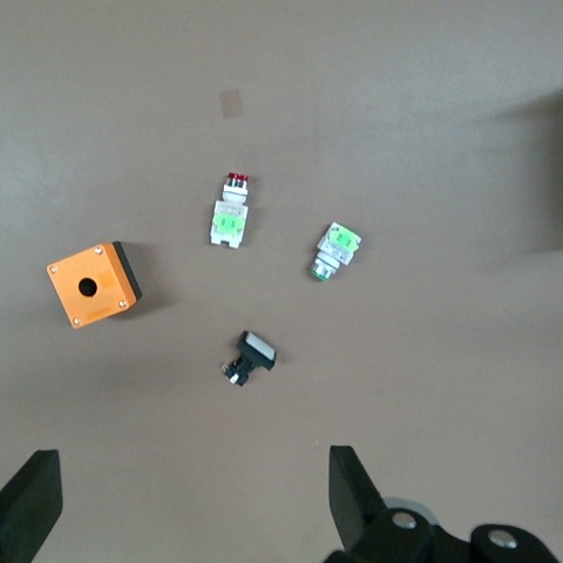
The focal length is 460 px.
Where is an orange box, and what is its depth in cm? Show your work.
Position in the image: (96, 286)
Edge pixels: (60, 299), (130, 269)
Span in pixels = √((130 - 60)² + (299 - 269)²) = 76 px
Real span ≈ 8.6 cm
Depth = focal length × real span / span in pixels = 460 × 8.6 / 76 = 52.1 cm
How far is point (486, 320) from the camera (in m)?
0.548
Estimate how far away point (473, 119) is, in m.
0.508
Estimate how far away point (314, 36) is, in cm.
50.2
